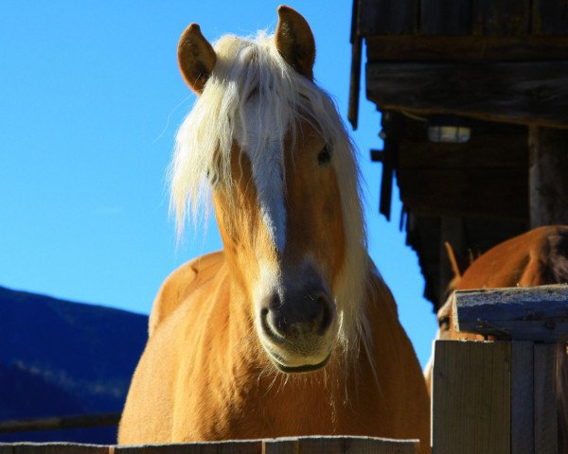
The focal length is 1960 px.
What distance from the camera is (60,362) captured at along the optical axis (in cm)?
2105

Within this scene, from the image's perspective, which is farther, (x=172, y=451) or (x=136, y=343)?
(x=136, y=343)

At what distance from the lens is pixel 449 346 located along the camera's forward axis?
11.9 ft

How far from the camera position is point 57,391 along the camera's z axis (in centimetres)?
2008

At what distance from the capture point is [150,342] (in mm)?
9617

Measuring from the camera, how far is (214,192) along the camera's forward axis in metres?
6.17

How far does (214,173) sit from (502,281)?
3.84m

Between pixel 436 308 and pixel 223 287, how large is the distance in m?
19.9

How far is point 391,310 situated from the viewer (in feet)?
24.2

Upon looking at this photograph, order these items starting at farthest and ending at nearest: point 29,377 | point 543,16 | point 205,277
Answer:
point 29,377
point 543,16
point 205,277

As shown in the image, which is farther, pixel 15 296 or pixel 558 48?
pixel 15 296

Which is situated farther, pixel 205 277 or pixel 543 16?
pixel 543 16

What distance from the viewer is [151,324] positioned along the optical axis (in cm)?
1148

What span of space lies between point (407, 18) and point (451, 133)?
4.93ft

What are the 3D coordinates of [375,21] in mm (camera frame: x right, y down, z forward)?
(656, -1478, 14047)

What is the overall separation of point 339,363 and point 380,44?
26.6 ft

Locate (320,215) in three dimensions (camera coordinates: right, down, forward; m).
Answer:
(0.11, -0.04, 5.82)

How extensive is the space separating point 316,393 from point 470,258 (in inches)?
246

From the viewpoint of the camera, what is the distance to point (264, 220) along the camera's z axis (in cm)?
558

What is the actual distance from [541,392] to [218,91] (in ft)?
9.66

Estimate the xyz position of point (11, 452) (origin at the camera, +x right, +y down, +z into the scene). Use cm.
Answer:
(-47, 39, 341)

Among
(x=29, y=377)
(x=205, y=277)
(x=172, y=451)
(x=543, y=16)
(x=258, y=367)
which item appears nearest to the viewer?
(x=172, y=451)

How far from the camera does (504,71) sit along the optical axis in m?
14.1
